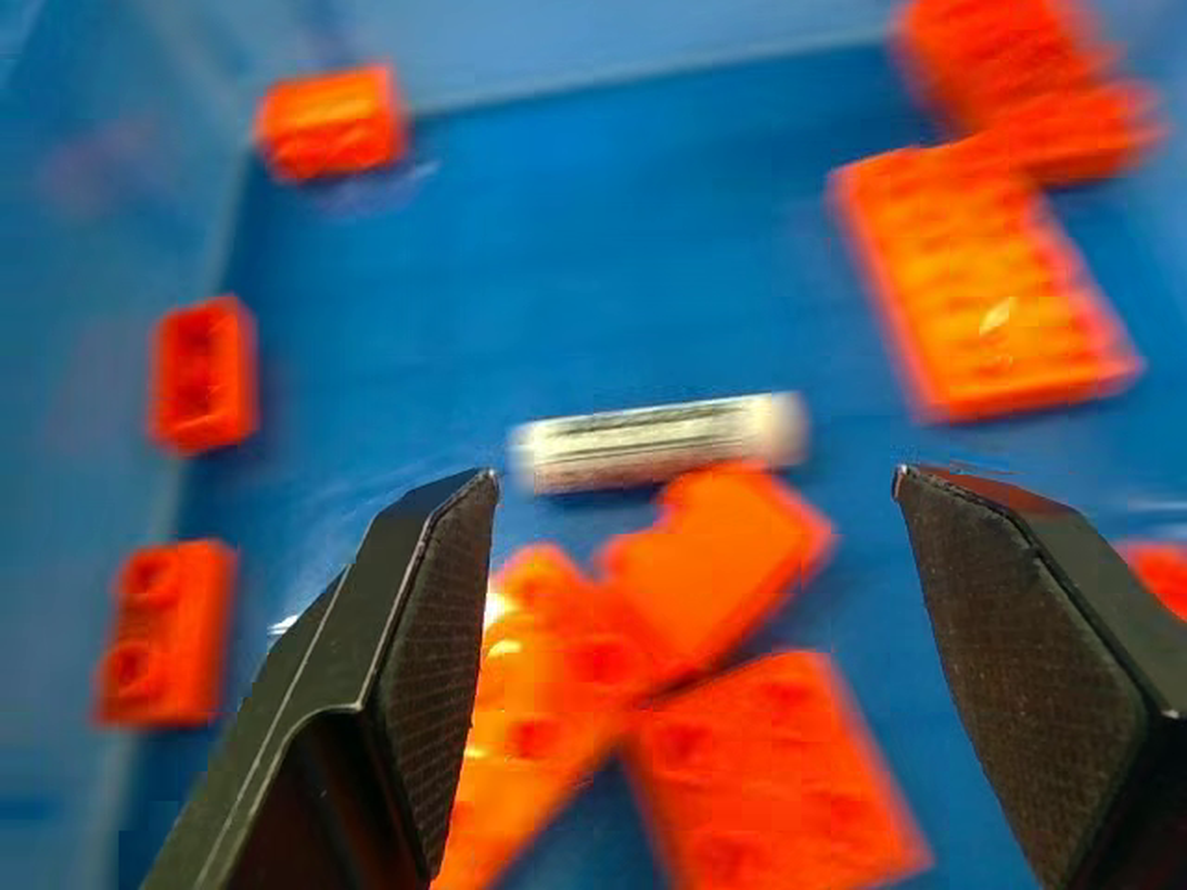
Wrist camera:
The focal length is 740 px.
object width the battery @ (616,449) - 15 mm.
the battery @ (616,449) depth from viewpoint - 144 mm.
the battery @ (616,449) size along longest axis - 62 mm.
